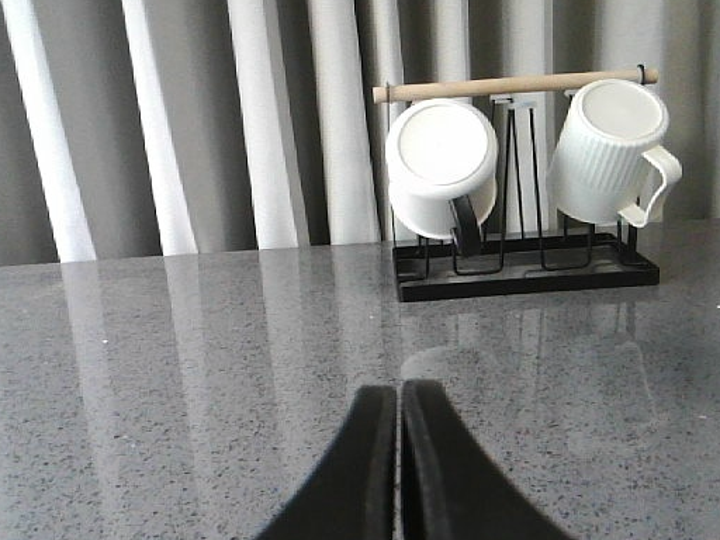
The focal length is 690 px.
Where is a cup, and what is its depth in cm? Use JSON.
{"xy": [606, 155], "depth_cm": 54.3}
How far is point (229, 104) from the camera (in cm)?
78.9
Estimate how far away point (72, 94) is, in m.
0.752
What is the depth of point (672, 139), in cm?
78.2
